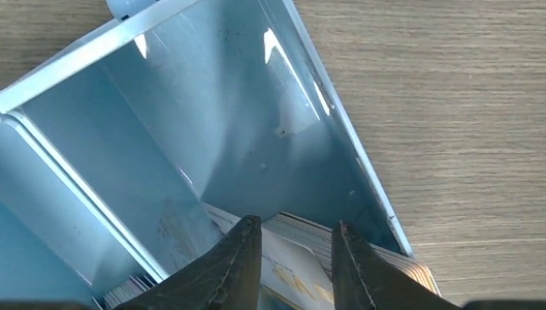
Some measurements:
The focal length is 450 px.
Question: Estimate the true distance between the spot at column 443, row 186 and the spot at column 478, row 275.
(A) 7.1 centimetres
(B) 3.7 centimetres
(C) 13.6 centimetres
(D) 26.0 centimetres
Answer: (A) 7.1 centimetres

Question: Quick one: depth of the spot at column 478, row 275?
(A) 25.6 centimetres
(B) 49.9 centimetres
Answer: (A) 25.6 centimetres

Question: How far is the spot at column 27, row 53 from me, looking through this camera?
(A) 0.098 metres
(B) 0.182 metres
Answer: (B) 0.182 metres

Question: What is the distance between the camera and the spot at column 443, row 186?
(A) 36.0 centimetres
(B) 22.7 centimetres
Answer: (B) 22.7 centimetres

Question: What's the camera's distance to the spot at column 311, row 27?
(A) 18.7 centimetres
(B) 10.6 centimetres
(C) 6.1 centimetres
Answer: (A) 18.7 centimetres

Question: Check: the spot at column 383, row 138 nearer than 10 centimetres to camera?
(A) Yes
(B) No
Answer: (B) No

